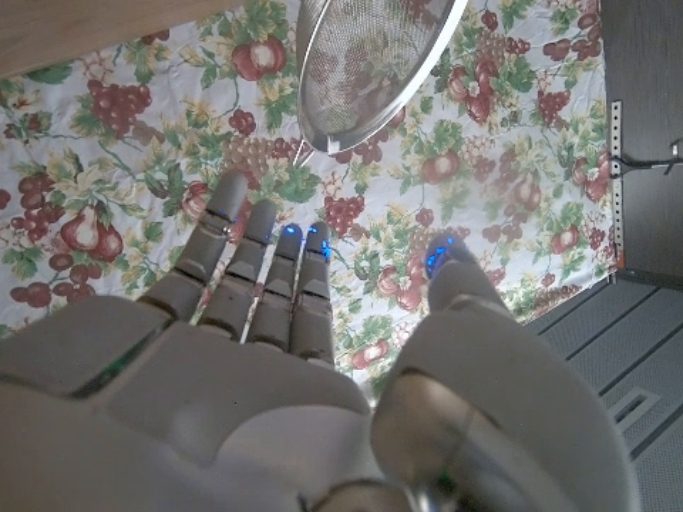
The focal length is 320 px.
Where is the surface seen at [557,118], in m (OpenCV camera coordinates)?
(0.507, -0.300, 0.822)

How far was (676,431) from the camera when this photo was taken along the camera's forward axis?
125.9cm

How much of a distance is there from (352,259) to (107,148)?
46.9 cm

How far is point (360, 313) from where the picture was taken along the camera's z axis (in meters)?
0.700

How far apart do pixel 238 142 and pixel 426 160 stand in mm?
386

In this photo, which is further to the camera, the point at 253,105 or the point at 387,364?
the point at 387,364

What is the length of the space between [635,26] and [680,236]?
95.7 cm

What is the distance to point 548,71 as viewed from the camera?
2.607ft

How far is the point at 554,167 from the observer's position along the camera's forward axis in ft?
2.747

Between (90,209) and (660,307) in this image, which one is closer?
(90,209)

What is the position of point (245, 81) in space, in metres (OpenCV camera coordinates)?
(-0.168, -0.277, 0.545)

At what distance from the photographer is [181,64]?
1.654ft

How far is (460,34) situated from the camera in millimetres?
695

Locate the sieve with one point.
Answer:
(370, 64)

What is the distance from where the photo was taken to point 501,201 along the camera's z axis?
2.585 ft

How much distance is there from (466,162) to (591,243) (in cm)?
46.1

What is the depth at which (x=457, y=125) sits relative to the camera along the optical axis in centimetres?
71.6

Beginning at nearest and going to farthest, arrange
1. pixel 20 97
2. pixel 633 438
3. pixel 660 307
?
pixel 20 97
pixel 633 438
pixel 660 307
